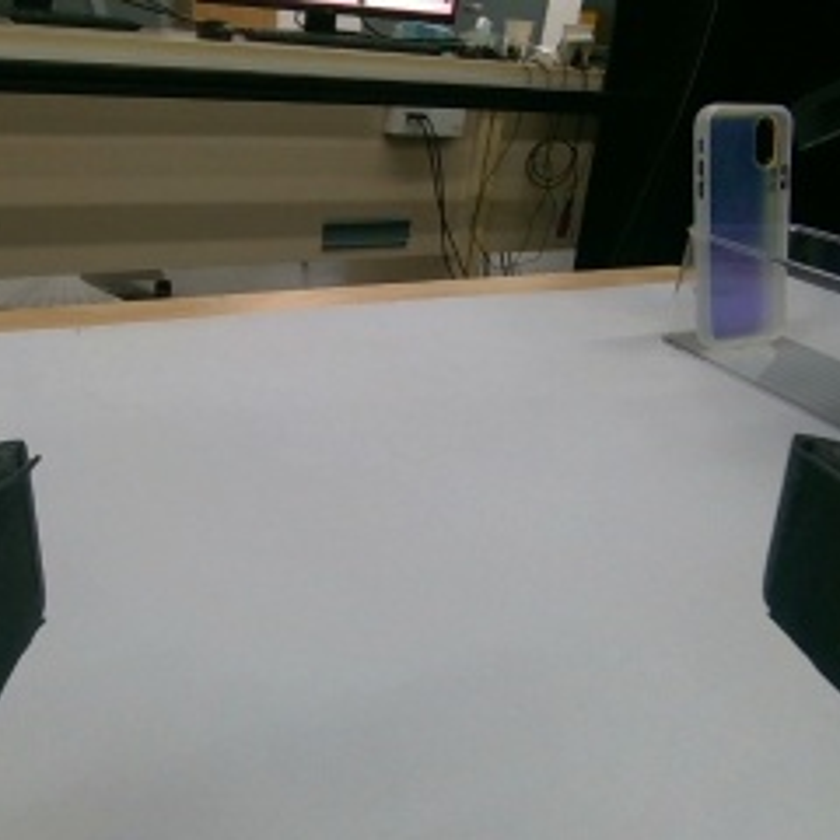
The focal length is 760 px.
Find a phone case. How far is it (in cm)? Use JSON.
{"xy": [740, 131], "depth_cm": 46.5}
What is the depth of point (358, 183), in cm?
161.6
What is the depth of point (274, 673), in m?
0.22
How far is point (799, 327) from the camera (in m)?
0.44
